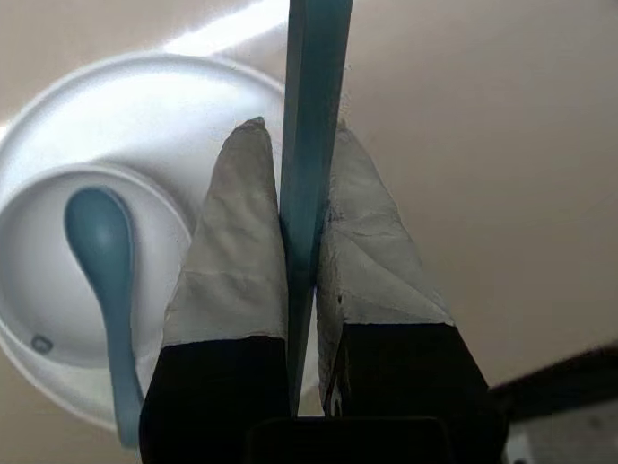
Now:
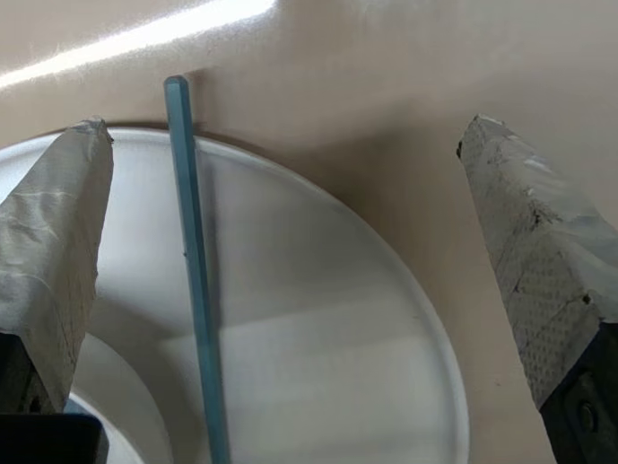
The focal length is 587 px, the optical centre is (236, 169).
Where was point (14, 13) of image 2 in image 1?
[70, 12]
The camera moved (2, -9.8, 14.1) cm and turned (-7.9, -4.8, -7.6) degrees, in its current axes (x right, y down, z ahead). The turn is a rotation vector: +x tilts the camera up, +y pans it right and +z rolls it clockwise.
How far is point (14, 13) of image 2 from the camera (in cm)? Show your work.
Same point in image 1: (70, 12)
Lens distortion: small
Without the rotation = (70, 12) rotated by (7.9, 4.8, 7.6) degrees = (143, -93)
Disparity in x = 143 − 14 = 129 px
Pixels from centre = 143 − 236 = -93 px
Depth = (focal length × move right − pixels from centre × move ahead) / disparity = (587 × 2 − (-93) × 14.1) / 129 = (1174 − (-1311.3)) / 129 = 2485.3 / 129 = 19.3 cm
